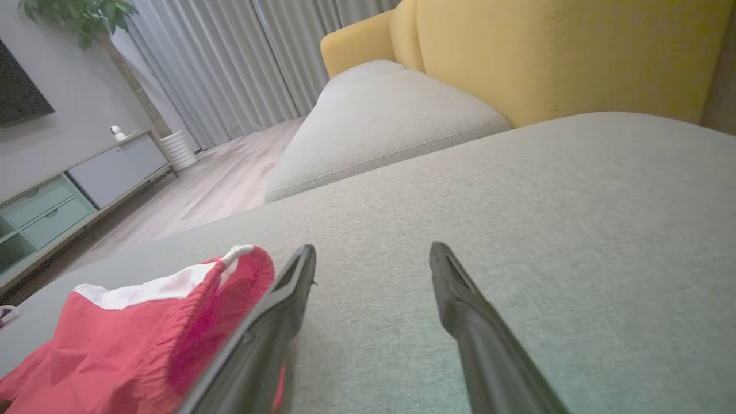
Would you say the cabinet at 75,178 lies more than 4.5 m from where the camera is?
Nope
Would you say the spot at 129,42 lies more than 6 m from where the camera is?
Nope
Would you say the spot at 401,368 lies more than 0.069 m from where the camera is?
Yep
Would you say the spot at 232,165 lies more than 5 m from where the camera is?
Nope
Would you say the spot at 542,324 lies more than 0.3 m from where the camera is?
Nope
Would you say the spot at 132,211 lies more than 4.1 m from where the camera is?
Nope
